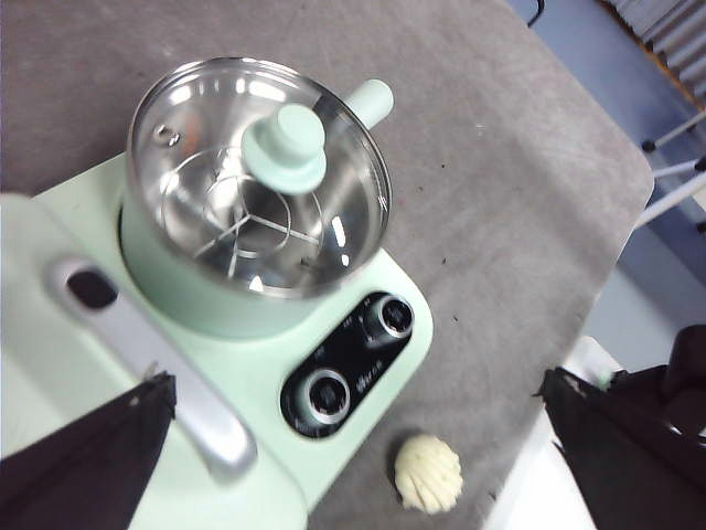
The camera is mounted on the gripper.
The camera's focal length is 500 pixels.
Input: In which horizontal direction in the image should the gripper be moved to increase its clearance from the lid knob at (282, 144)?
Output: right
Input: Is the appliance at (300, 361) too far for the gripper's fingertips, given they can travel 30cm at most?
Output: no
